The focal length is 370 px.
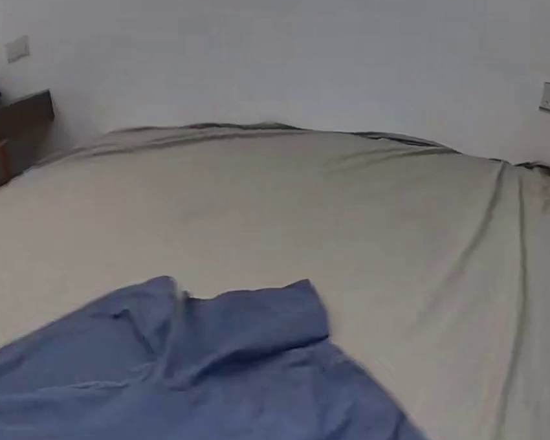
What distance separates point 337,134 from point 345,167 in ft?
1.11

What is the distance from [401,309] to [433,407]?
0.15m

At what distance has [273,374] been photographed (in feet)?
1.13

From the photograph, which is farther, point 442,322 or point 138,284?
point 138,284

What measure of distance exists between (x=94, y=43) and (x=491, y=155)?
1.54 meters

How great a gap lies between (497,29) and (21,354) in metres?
1.38

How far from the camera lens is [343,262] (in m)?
0.53

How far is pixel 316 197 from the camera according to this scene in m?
0.74

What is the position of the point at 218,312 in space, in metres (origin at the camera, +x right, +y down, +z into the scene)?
(-0.068, 0.108, 0.425)

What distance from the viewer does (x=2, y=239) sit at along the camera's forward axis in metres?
0.68

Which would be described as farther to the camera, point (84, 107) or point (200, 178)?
point (84, 107)

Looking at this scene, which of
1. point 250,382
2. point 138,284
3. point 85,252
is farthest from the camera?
point 85,252

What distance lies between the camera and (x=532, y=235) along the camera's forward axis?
0.61 m

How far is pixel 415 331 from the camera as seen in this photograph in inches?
15.56

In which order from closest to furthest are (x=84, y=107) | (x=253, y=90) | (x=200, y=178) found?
(x=200, y=178), (x=253, y=90), (x=84, y=107)

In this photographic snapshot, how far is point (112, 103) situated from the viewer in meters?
1.42

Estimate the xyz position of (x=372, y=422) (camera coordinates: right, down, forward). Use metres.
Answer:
(0.088, 0.180, 0.286)

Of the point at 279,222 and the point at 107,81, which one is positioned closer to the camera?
the point at 279,222

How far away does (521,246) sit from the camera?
0.57 m

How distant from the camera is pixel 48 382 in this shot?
33.5 cm

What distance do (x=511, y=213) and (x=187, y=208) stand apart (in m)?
0.68

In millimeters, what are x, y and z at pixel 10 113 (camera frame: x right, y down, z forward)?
(-1079, -507, 1266)

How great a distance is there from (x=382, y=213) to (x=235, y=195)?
293 mm
